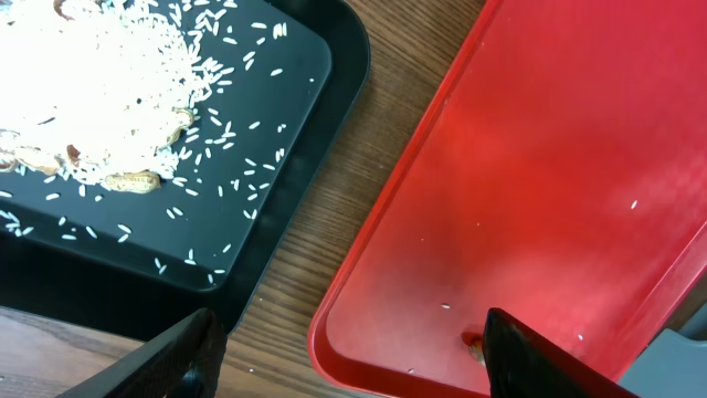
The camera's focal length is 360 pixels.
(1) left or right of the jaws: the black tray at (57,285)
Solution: It's left for the black tray at (57,285).
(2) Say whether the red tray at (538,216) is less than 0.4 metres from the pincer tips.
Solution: yep
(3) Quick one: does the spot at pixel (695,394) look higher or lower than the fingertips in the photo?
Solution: The spot at pixel (695,394) is lower in the photo.
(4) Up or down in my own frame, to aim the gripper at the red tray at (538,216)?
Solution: To aim directly at the red tray at (538,216), the end effector must shift, in its own frame, down.
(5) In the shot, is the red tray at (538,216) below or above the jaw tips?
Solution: The red tray at (538,216) appears above the jaw tips in the shot.
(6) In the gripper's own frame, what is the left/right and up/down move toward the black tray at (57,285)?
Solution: Go 0.147 metres to the left and 0.044 metres down.
